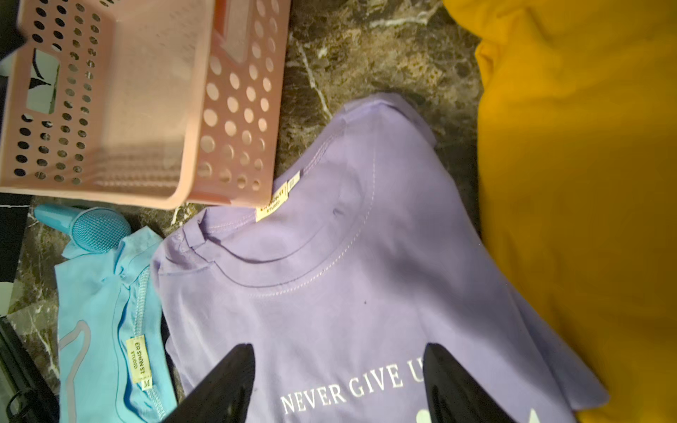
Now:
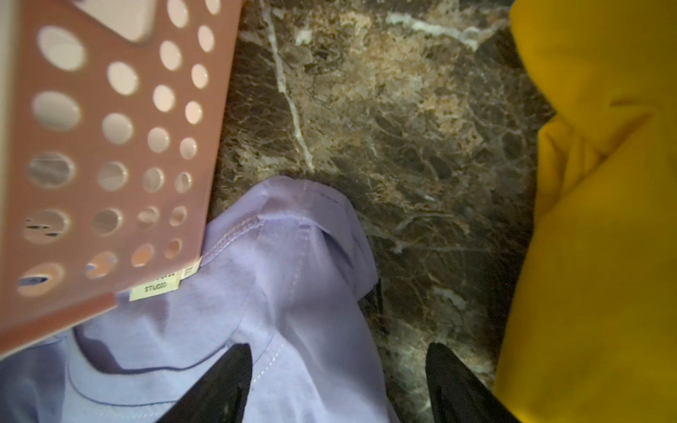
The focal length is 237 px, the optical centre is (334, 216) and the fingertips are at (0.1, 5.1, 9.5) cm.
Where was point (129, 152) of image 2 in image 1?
[236, 117]
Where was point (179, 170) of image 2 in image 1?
[258, 136]
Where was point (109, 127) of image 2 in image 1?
[229, 103]
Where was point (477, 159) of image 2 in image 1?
[441, 85]
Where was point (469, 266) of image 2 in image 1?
[450, 155]
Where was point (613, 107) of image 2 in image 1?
[500, 17]
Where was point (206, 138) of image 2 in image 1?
[271, 121]
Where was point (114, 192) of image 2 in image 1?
[230, 137]
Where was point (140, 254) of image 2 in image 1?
[240, 179]
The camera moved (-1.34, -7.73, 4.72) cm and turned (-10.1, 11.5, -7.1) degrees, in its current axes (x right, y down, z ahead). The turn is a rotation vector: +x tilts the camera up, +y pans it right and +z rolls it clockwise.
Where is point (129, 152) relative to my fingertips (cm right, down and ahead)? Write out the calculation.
In image 1: (236, 117)
Lens distortion: small, but non-square pixels can throw off triangulation
Depth by eye ≈ 8.7 cm
Right of the camera ≈ -7.5 cm
Down from the camera ≈ -2.2 cm
Offset = (right, down, depth) - fingertips = (-7.5, -2.2, 8.7) - (0.1, 5.1, 9.5) = (-7.6, -7.3, -0.8) cm
Would the fingertips close on that exact spot? no
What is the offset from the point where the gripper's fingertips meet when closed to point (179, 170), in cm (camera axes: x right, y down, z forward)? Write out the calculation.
In image 1: (258, 136)
Lens distortion: small
Without the rotation = (258, 136) rotated by (10.1, -11.5, 7.1) degrees = (207, 62)
Disparity in y = 62 - 170 = -108 px
Pixels from centre = 62 - 216 = -154 px
Depth = (focal length * move down - pixels from centre * move ahead) / disparity = (237 * (-7.73) - (-154) * 4.72) / (-108) = (-1832.01 - (-726.88)) / (-108) = -1105.13 / (-108) = 10.2 cm
Right of the camera ≈ -6.7 cm
Down from the camera ≈ -1.8 cm
Offset = (right, down, depth) - fingertips = (-6.7, -1.8, 10.2) - (0.1, 5.1, 9.5) = (-6.8, -6.9, 0.7) cm
Would the fingertips close on that exact spot? no
